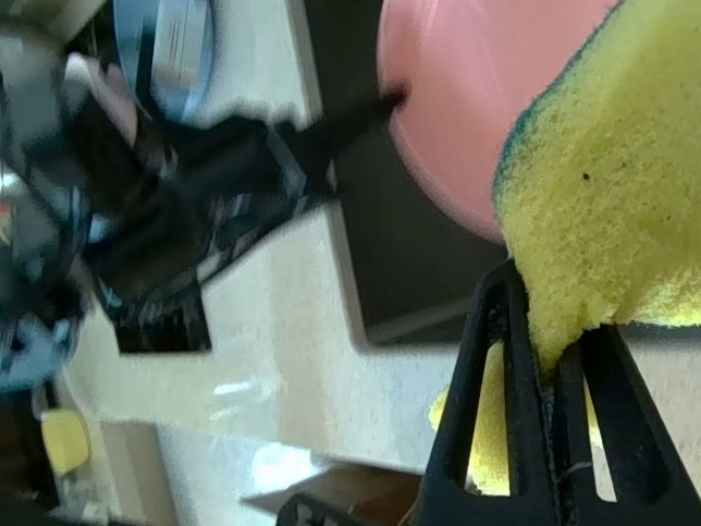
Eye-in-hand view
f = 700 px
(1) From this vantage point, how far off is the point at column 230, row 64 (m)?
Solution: approximately 0.724m
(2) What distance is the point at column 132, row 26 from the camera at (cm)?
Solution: approximately 85.2cm
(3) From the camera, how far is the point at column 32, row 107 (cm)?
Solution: approximately 36.1cm
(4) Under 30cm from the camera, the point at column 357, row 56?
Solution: no
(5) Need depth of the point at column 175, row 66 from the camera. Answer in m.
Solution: approximately 0.792m
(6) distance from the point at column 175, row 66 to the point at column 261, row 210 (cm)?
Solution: approximately 43.5cm
